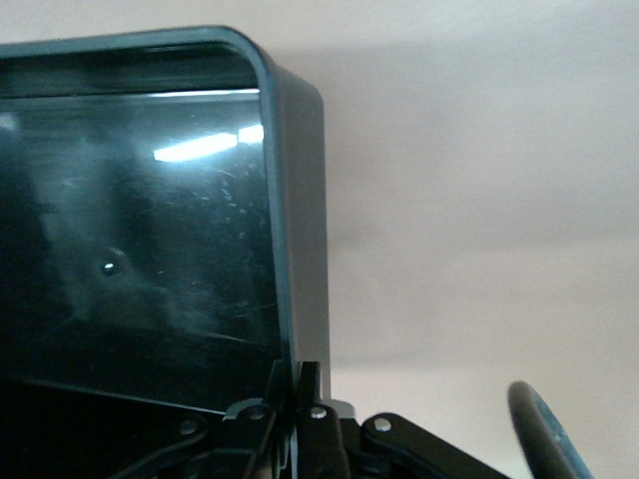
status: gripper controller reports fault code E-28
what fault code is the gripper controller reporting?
the gripper controller is reporting fault code E-28.
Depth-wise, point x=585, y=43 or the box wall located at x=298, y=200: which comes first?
When point x=585, y=43 and the box wall located at x=298, y=200 are compared by distance to the camera, the closer is the box wall located at x=298, y=200.
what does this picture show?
a dark, shiny plastic container with rounded corners sits on a pale surface, with black gripper parts at the bottom of the view.
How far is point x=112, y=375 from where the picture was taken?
The camera is separated from point x=112, y=375 by 27.1 cm.
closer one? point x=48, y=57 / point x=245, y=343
For point x=48, y=57 versus point x=245, y=343, closer to the camera is point x=48, y=57.
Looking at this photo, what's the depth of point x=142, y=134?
The distance from the camera to point x=142, y=134 is 21.1 cm.
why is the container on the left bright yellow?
it isn't yellow, it's dark grey or black.
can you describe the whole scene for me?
a dark bin-like container fills the left side, with bright light reflecting off its scuffed, glossy inside. the rest of the background is a plain, pale surface with soft shadows. black gripper parts with screws reach in from the bottom, and a dark curved object with a blue side pokes in at the lower right.
